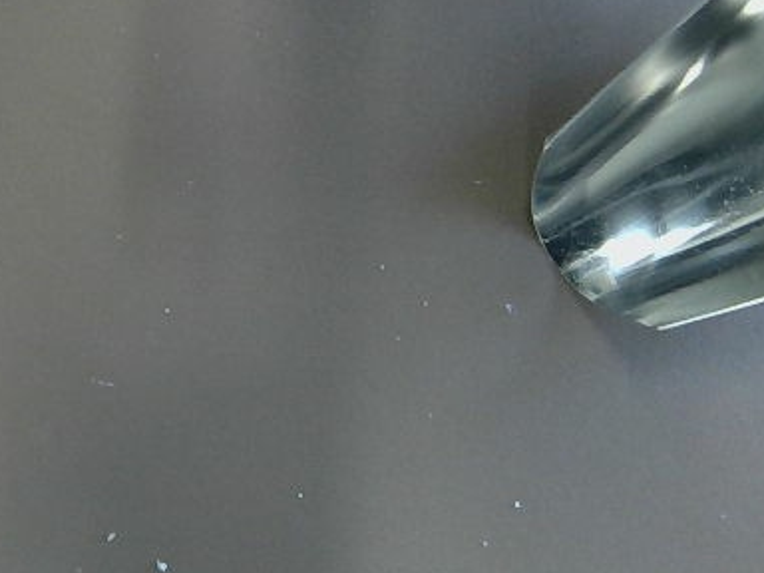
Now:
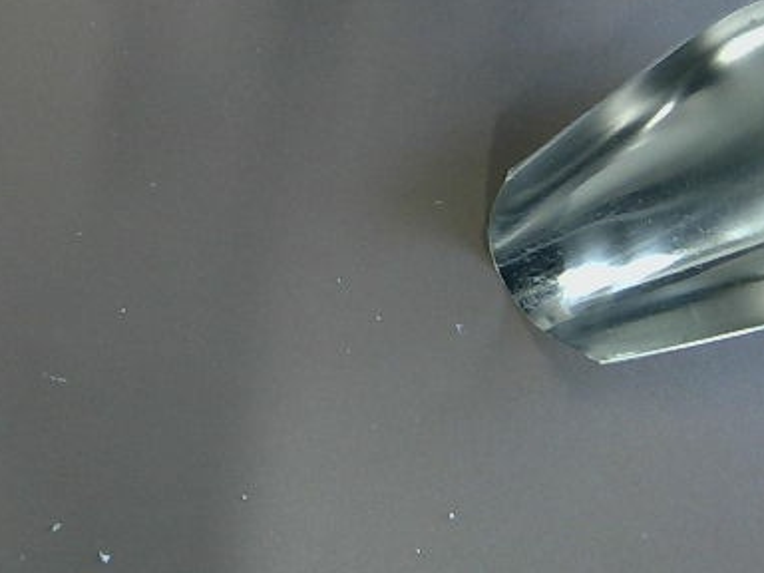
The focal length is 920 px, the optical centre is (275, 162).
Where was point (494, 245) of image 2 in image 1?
[537, 218]
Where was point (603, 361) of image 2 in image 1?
[661, 327]
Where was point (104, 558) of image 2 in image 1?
[161, 567]
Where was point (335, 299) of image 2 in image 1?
[379, 286]
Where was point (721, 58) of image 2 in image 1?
[752, 10]
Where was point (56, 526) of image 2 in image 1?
[110, 535]
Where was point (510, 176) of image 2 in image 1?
[548, 148]
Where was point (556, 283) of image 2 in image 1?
[601, 254]
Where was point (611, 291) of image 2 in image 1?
[659, 257]
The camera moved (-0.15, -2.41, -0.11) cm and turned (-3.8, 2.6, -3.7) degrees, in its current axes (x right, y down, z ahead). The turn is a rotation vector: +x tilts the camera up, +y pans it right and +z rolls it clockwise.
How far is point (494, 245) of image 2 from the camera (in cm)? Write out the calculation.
Same point in image 1: (537, 218)
Lens distortion: small
Corrected for the turn = (537, 218) rotated by (3.8, -2.6, 3.7) degrees = (490, 172)
Parallax in y = 172 - 245 = -73 px
Pixels from centre = 172 - 162 = 10 px
Depth = (focal length · move down - pixels from centre · move ahead) / parallax = (920 · (-2.41) - 10 · (-0.11)) / (-73) = (-2217.2 - (-1.1)) / (-73) = -2216.1 / (-73) = 30.4 cm
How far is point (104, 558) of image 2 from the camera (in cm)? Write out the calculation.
Same point in image 1: (161, 567)
Lens distortion: small
Corrected for the turn = (161, 567) rotated by (3.8, -2.6, 3.7) degrees = (98, 489)
Parallax in y = 489 - 558 = -69 px
Pixels from centre = 489 - 162 = 327 px
Depth = (focal length · move down - pixels from centre · move ahead) / parallax = (920 · (-2.41) - 327 · (-0.11)) / (-69) = (-2217.2 - (-35.97)) / (-69) = -2181.23 / (-69) = 31.6 cm
